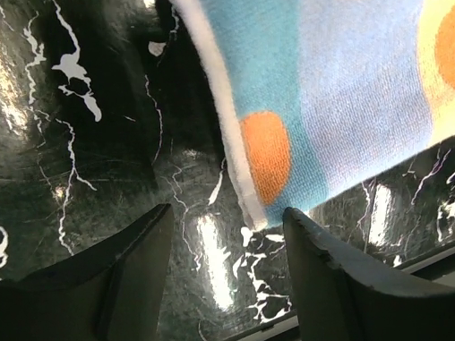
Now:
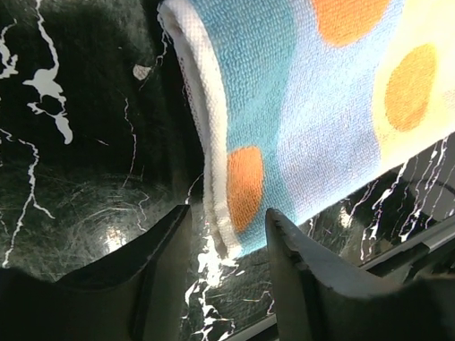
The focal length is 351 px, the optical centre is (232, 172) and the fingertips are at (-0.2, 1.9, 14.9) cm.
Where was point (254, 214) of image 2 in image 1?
[282, 187]
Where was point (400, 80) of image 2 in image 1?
out of view
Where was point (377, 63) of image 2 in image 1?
[417, 11]
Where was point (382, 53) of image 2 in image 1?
out of view
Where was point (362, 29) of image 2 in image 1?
out of view
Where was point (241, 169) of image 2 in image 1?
[259, 137]
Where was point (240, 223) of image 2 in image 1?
[267, 196]
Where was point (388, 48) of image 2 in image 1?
out of view
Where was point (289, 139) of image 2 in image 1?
[315, 104]
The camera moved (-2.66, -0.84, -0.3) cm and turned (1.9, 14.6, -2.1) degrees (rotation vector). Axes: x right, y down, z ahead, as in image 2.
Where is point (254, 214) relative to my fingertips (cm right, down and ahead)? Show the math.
In image 1: (282, 187)
Lens distortion: small
Corrected for the turn = (282, 187) rotated by (-1.9, -14.6, 2.1) degrees = (191, 199)
Shift in x = 191 - 254 = -63 px
Pixels from centre = 191 - 232 = -41 px
Depth = (focal length * move right - pixels from centre * move ahead) / shift = (351 * (-2.66) - (-41) * (-0.3)) / (-63) = (-933.66 - 12.3) / (-63) = -945.96 / (-63) = 15.0 cm
Right of the camera = (x - centre x) * depth / focal length = (254 - 232) * 15.0 / 351 = 0.9 cm
Down from the camera = (y - centre y) * depth / focal length = (214 - 172) * 15.0 / 351 = 1.8 cm
From the fingertips = (right, down, depth) - fingertips = (0.9, 1.8, 15.0) - (-0.2, 1.9, 14.9) = (1.1, -0.1, 0.1) cm
Between the fingers? yes
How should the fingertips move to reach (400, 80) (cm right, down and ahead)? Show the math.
In image 1: out of view, so can't triangulate
Estimated depth ≈ 17.7 cm
Right of the camera = (x - centre x) * depth / focal length = (400 - 232) * 17.7 / 351 = 8.5 cm
Down from the camera = (y - centre y) * depth / focal length = (80 - 172) * 17.7 / 351 = -4.6 cm
From the fingertips = (right, down, depth) - fingertips = (8.5, -4.6, 17.7) - (-0.2, 1.9, 14.9) = (8.7, -6.5, 2.8) cm
Between the fingers? no
